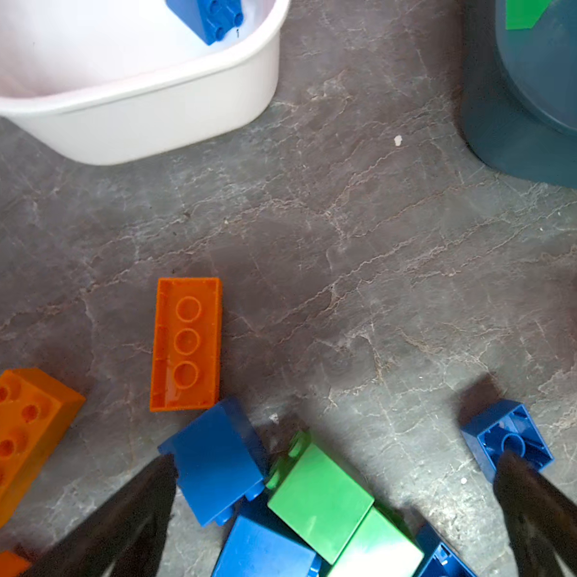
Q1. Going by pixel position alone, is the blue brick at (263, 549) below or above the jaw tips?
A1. Below.

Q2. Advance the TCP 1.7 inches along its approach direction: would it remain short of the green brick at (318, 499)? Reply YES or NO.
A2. NO.

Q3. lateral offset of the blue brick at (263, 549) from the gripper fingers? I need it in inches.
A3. 1.2 inches to the left.

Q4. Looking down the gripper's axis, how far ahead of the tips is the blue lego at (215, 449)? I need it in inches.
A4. 1.6 inches.

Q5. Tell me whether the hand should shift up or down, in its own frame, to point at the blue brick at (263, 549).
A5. Down.

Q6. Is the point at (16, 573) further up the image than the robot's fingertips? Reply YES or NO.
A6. NO.

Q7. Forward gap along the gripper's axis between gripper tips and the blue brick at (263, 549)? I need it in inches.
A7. 0.7 inches.

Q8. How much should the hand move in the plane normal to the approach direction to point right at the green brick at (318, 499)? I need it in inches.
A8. 0.3 inches to the left; 2.4 inches down.

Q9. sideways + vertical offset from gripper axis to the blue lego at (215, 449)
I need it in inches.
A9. 2.1 inches to the left; 1.6 inches down.

